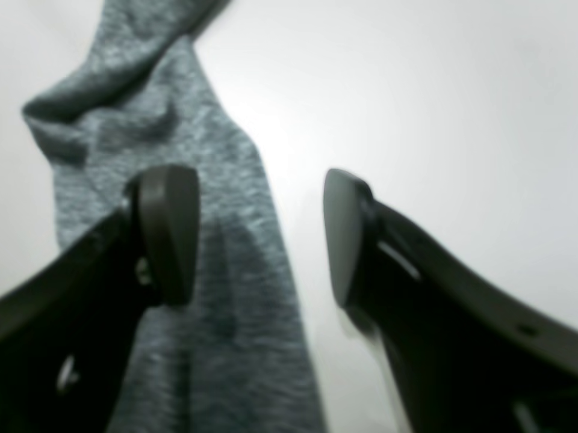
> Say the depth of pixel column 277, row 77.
Looks like 0.156 m.
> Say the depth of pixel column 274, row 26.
Looks like 0.165 m.
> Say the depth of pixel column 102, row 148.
Looks like 0.137 m.
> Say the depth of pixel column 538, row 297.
Looks like 0.111 m.
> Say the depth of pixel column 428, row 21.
Looks like 0.149 m.
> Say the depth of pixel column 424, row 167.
Looks like 0.130 m.
